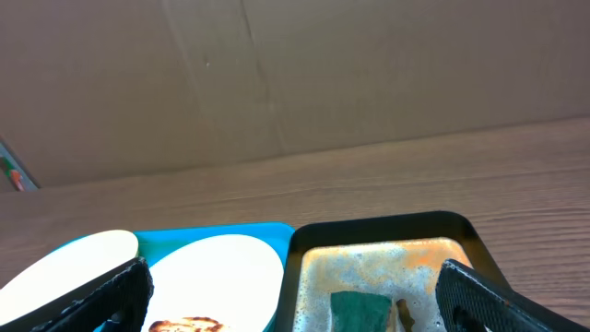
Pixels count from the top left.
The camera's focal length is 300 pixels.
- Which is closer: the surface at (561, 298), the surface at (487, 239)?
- the surface at (561, 298)
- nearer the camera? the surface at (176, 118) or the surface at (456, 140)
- the surface at (456, 140)
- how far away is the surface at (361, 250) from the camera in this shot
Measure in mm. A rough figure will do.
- 341 millimetres
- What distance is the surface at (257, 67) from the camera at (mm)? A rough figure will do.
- 578 millimetres
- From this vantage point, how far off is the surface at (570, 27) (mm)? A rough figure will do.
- 461 millimetres
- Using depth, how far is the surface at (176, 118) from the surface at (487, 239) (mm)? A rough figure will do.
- 608 millimetres
